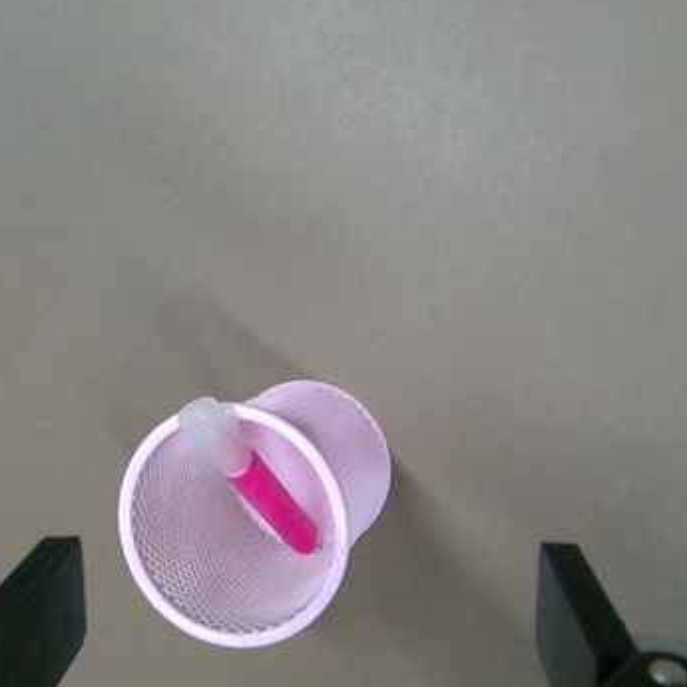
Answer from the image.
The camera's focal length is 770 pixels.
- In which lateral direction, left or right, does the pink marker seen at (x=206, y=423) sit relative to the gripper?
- left
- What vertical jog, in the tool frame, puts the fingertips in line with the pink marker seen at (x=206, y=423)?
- 0.9 cm up
